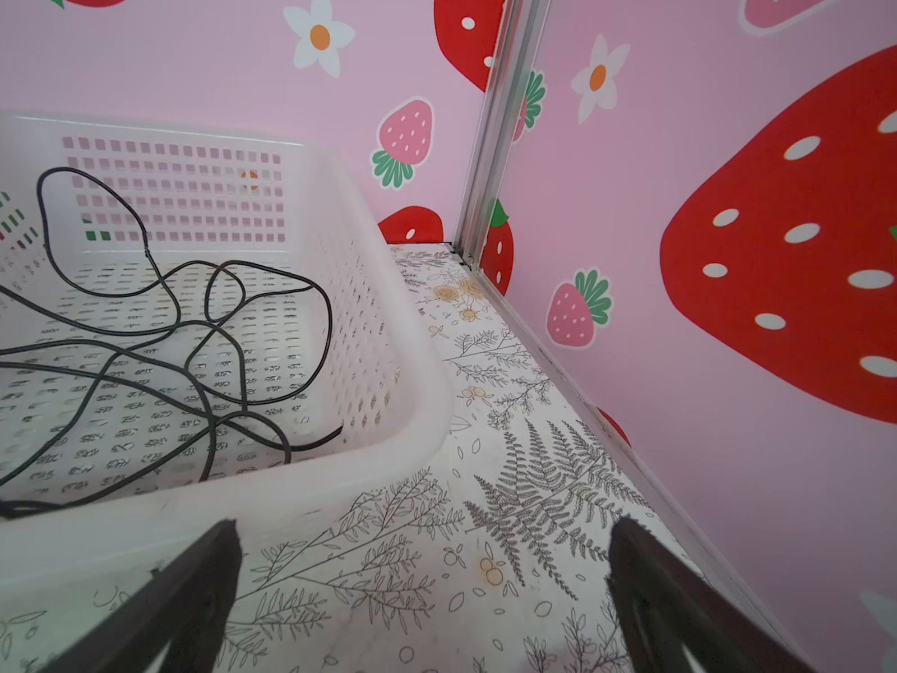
> The outer white basket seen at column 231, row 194 is how far from the camera? A rough figure will do.
34 centimeters.
> How do I reposition the tool tip sideways and up or down so it's aimed at the outer white basket? A rough figure will do.
17 centimeters left, 3 centimeters up.
